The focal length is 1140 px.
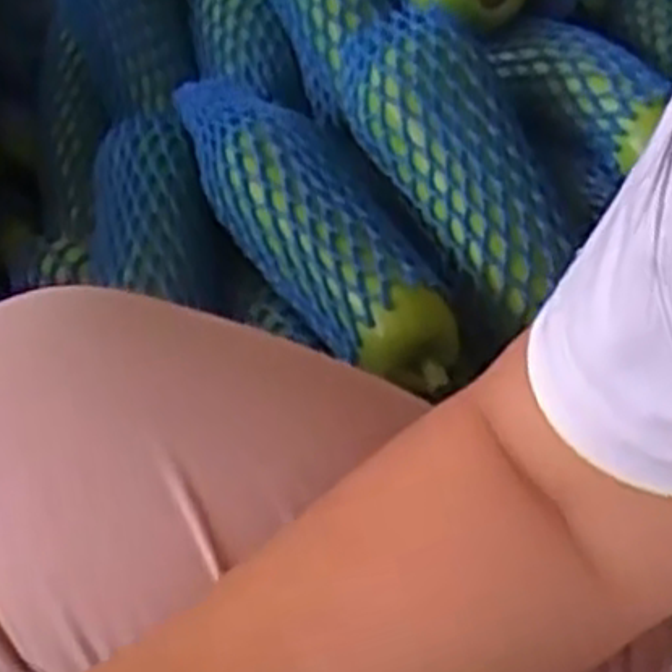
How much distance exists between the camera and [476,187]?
0.612 meters

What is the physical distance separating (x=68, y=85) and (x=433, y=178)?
324 millimetres

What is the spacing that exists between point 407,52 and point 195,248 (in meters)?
0.161

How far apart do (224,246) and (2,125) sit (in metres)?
0.274

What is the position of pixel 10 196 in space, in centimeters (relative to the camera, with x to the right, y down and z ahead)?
(-23.2, -9.9, 81.9)

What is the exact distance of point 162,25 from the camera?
0.776 m

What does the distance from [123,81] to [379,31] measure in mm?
228

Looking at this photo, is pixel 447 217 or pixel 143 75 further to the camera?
pixel 143 75

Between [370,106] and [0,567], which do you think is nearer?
[0,567]

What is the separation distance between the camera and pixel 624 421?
29.2cm

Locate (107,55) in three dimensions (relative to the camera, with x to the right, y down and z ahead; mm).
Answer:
(-157, -193, 787)

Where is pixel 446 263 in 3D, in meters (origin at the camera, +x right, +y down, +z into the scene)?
(0.060, -0.040, 0.620)

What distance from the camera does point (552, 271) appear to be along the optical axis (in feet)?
1.978

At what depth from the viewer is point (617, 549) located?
33.2 cm

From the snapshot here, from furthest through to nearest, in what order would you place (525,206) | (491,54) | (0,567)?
(491,54) → (525,206) → (0,567)

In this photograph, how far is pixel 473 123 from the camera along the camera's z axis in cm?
62.1

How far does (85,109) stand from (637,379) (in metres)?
0.605

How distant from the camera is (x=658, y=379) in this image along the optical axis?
0.920 ft

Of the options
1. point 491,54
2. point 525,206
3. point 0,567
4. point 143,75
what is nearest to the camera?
point 0,567

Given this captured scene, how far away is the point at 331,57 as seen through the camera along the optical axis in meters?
0.702

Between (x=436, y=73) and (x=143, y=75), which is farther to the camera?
(x=143, y=75)

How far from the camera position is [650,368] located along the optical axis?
280 millimetres

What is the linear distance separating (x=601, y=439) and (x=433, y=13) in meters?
0.414
